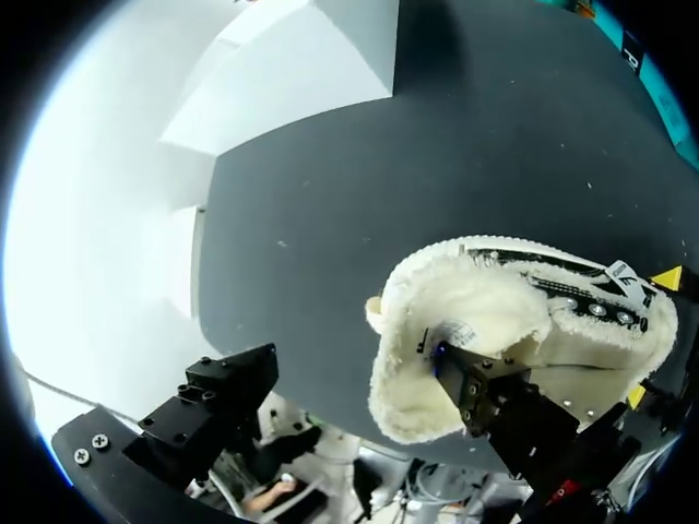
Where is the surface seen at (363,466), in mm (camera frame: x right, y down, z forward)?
(26, 807, 683)

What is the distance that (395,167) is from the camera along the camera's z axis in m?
0.194

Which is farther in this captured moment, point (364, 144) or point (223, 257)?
point (223, 257)

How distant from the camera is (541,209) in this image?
0.133 meters

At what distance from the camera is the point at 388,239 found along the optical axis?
198 millimetres

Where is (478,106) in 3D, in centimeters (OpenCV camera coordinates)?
(11.3, -15.0, 15.1)

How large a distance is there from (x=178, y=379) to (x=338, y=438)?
1.028m

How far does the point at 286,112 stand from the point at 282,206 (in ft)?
0.415

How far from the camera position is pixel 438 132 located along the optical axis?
0.567ft

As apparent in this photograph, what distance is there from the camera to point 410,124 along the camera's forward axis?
0.185 metres

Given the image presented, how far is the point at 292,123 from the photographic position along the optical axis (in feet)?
0.858

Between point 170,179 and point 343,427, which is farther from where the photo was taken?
point 170,179

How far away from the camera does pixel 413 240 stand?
187 mm

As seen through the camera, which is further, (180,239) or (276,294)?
(180,239)

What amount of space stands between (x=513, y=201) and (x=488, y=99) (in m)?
0.105

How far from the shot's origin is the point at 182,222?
80.0 cm

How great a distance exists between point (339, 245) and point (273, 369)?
0.145 meters
